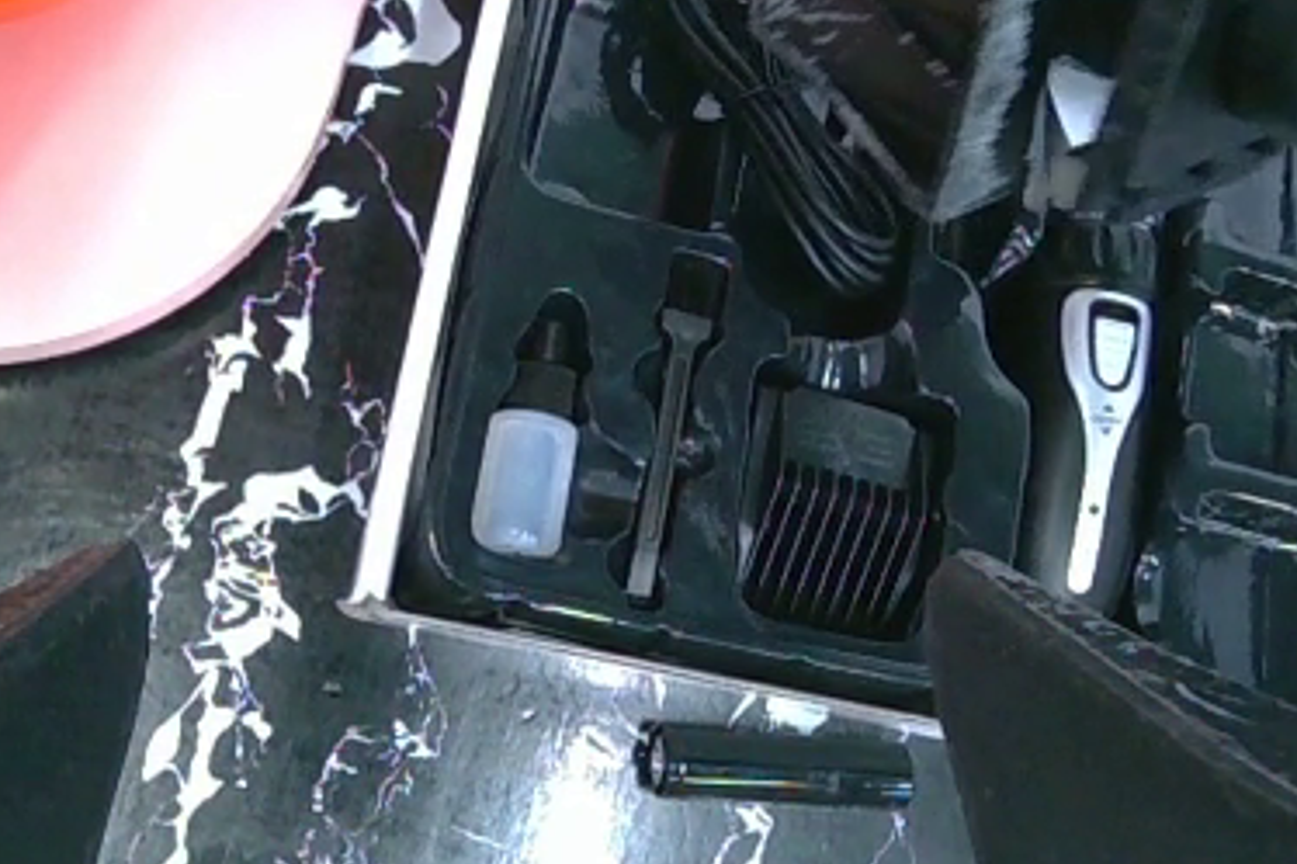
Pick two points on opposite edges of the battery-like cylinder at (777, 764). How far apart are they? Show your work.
Actual size ≈ 7.2 cm
Endpoints: (632, 757), (909, 772)
Apparent size = √((909 − 632)² + (772 − 757)²) = 277 px
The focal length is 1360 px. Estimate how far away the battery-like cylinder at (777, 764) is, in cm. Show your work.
Depth = focal length × actual size ÷ apparent size = 1360 × 7.2 ÷ 277 = 35.4 cm
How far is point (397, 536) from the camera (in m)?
0.290
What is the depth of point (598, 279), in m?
0.316
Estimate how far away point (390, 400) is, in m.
0.354
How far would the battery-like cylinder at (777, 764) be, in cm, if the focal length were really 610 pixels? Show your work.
Depth = focal length × actual size ÷ apparent size = 610 × 7.2 ÷ 277 = 15.9 cm
